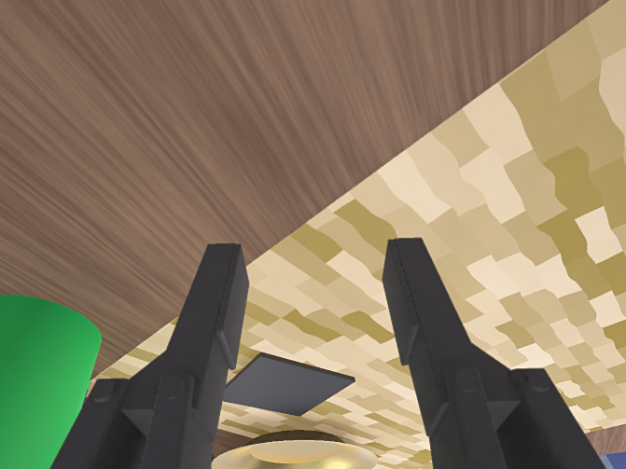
Question: closer one? the tile near 284,385 / the spot at 352,205
a: the tile near 284,385
b: the spot at 352,205
Answer: b: the spot at 352,205

Question: What depth would a depth sensor at the camera report for the spot at 430,89?
a: 17.9 centimeters
b: 5.9 centimeters
c: 10.3 centimeters
d: 3.4 centimeters
Answer: c: 10.3 centimeters

Question: Checking: how far is the plate near 294,460 from my camera right now?
a: 34.8 centimeters
b: 64.9 centimeters
Answer: a: 34.8 centimeters

Question: Looking at this photo, is the spot at 88,276 or the spot at 559,6 farther from where the picture was taken?
a: the spot at 559,6
b: the spot at 88,276
Answer: b: the spot at 88,276

Question: Give me the depth of the spot at 574,60.
a: 17.0 centimeters
b: 50.6 centimeters
c: 29.3 centimeters
d: 9.9 centimeters
Answer: d: 9.9 centimeters

Question: Please compute the straight-line distance between the plate near 294,460 and the spot at 352,205.
a: 32.7 centimeters
b: 68.6 centimeters
Answer: a: 32.7 centimeters

Question: How far is the tile near 284,385 to the spot at 588,283?
a: 7.7 centimeters
b: 18.4 centimeters
c: 11.9 centimeters
Answer: b: 18.4 centimeters

